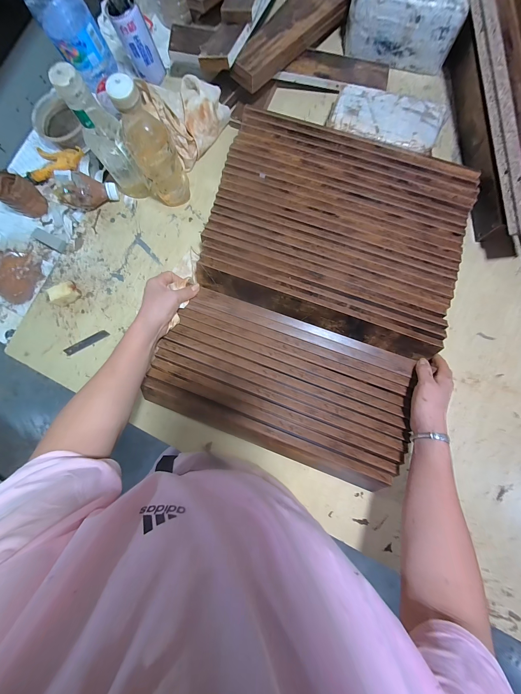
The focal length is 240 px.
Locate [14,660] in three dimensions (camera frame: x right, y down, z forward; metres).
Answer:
(-0.123, 0.157, 0.118)

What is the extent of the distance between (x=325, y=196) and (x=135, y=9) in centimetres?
52.5

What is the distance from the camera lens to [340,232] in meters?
0.44

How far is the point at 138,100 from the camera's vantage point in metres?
0.34

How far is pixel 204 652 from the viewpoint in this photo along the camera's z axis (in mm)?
149

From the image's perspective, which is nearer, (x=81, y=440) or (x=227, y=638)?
(x=227, y=638)

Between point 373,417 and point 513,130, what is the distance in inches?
20.82

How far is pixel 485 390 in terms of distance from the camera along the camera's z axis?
18.05 inches

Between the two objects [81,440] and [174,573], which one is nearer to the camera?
[174,573]

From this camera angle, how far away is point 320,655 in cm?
16.7

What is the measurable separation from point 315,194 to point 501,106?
1.083 ft

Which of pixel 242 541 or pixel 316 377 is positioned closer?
pixel 242 541

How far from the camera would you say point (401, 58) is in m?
0.51

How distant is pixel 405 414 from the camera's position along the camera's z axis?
0.40 meters

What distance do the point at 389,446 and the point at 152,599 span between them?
378mm

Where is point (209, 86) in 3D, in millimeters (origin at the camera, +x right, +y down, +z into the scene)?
(-103, -524, 477)

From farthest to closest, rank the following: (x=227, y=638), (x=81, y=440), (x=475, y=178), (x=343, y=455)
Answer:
(x=475, y=178) > (x=343, y=455) > (x=81, y=440) > (x=227, y=638)

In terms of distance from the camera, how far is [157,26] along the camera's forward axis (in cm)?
59.9

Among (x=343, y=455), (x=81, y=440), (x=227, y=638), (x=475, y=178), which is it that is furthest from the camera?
(x=475, y=178)

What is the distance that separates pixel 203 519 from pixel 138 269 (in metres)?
0.49

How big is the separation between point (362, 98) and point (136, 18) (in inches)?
18.67

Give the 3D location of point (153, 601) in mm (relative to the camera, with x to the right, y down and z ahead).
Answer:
(-71, 170, 158)

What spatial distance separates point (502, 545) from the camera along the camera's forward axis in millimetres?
426
